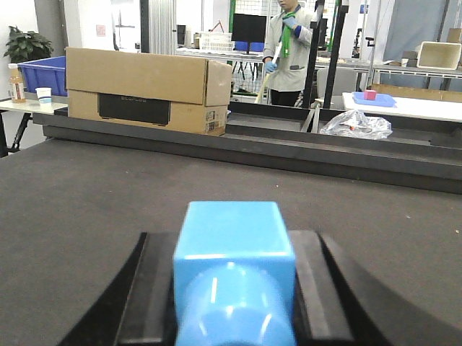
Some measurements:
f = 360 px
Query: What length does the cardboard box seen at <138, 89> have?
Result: 1.6 feet
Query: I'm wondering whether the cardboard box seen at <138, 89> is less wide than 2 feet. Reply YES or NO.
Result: YES
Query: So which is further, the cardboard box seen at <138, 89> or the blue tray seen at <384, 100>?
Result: the blue tray
